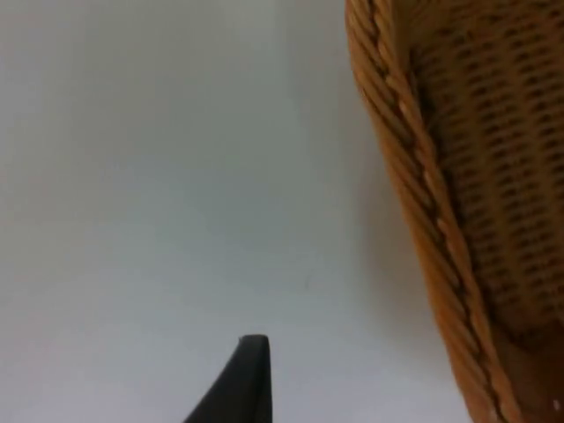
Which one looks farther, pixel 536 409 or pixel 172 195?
pixel 172 195

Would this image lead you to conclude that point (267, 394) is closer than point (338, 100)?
Yes

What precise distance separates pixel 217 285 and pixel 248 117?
8.0 centimetres

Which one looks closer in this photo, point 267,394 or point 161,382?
point 267,394

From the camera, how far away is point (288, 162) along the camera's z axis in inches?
9.93

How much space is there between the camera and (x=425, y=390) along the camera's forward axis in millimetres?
248

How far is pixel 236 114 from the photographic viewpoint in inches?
9.96

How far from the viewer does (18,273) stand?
9.54 inches

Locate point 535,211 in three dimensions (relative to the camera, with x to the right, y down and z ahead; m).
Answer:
(0.110, -0.005, 0.239)

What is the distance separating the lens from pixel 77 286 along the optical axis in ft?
0.797

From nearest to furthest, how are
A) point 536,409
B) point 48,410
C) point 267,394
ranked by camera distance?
point 267,394 → point 536,409 → point 48,410

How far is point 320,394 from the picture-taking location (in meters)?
0.245

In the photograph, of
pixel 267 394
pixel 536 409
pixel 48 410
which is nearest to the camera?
pixel 267 394

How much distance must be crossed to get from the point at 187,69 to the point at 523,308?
18.5 cm

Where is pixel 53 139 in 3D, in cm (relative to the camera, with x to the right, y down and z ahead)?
(-10.6, -3.7, 24.8)

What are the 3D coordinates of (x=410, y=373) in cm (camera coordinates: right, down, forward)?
(5.7, 6.9, 24.8)

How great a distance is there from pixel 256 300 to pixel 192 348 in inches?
1.39

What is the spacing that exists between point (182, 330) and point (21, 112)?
124mm

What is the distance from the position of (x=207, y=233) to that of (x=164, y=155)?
4.1 cm

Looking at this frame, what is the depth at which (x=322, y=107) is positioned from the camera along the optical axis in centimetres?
25.5

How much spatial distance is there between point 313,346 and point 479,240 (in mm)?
88

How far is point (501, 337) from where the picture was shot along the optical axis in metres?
0.229

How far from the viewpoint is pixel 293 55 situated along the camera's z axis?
257 mm
